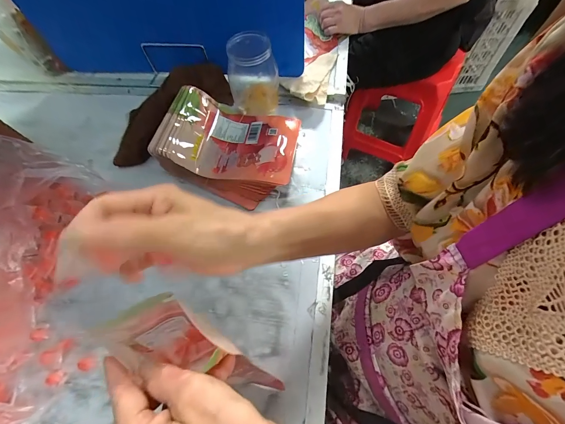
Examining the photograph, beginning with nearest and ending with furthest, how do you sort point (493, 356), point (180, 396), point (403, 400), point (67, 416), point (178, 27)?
point (180, 396) < point (493, 356) < point (403, 400) < point (67, 416) < point (178, 27)

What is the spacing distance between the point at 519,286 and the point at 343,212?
0.486 ft

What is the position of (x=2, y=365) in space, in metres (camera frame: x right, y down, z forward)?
(-0.381, 0.209, 0.368)

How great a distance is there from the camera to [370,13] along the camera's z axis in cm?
65.6

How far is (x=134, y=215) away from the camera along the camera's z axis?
178mm

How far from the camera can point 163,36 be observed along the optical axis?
54.9 cm

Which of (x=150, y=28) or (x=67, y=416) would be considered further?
(x=150, y=28)

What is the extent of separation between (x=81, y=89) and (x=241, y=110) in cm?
42.7

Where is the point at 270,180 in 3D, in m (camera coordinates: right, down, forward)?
(-0.020, -0.055, 0.469)

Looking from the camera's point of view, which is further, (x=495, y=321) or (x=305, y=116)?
(x=305, y=116)

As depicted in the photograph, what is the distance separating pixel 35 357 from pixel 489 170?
0.62 meters

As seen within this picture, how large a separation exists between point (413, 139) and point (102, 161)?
38.26 inches

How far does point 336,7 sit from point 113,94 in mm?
577

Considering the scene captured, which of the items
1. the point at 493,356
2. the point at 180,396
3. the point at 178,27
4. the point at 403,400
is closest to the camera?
the point at 180,396

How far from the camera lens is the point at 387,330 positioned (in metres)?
0.35

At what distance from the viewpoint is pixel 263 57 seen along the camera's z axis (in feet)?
1.57

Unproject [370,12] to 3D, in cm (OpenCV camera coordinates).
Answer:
(21.4, -48.4, 65.6)

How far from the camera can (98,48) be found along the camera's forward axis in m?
0.62

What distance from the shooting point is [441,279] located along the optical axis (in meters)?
0.26

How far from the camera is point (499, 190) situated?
212mm

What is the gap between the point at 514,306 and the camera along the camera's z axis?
0.662 feet

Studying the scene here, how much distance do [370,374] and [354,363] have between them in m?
0.03
